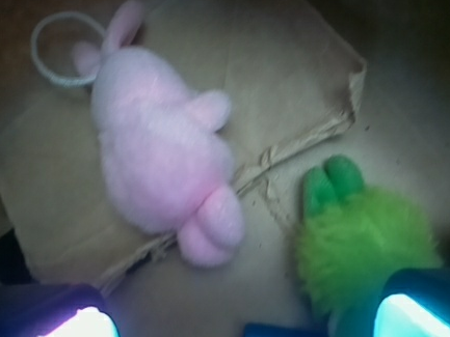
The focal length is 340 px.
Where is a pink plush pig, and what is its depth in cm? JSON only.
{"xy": [167, 166], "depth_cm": 9.7}
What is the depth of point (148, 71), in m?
0.107
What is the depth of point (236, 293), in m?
0.124
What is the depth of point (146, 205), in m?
0.099
